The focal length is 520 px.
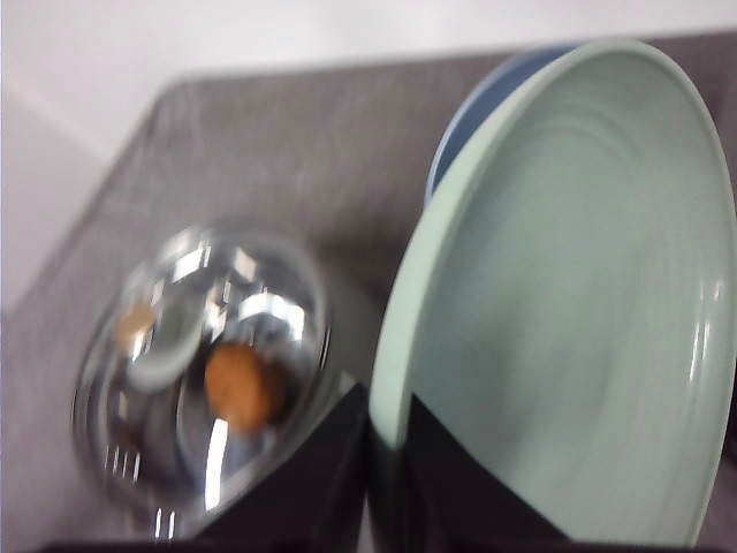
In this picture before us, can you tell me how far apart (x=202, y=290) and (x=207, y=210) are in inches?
11.58

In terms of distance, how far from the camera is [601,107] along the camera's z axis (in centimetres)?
15.5

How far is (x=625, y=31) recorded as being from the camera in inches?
20.61

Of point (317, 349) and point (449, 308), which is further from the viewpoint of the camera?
point (317, 349)

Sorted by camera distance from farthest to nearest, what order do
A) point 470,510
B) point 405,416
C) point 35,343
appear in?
1. point 35,343
2. point 405,416
3. point 470,510

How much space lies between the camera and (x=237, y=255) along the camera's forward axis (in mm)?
434

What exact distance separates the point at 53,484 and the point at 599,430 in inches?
25.15

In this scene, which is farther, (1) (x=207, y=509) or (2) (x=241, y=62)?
(2) (x=241, y=62)

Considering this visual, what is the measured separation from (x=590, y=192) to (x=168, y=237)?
0.665 m

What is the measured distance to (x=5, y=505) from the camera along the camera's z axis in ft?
2.046

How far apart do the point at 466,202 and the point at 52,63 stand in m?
1.236

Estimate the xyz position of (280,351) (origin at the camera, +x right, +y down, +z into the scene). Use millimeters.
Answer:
(-92, 72, 489)

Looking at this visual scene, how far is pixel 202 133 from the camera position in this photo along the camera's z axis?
82.7cm

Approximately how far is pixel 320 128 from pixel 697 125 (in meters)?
0.566

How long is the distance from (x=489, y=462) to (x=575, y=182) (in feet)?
0.299

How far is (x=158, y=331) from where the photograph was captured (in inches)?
13.88

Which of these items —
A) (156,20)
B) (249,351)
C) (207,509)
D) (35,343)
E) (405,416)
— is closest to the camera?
(405,416)

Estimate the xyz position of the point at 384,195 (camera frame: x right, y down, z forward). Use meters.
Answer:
(0.006, -0.089, 0.581)

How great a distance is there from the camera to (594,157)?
16.6 centimetres

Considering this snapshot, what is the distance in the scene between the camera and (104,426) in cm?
42.7

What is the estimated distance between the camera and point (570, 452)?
0.187m

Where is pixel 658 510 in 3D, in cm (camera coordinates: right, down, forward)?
(10.7, 9.1, 20.1)
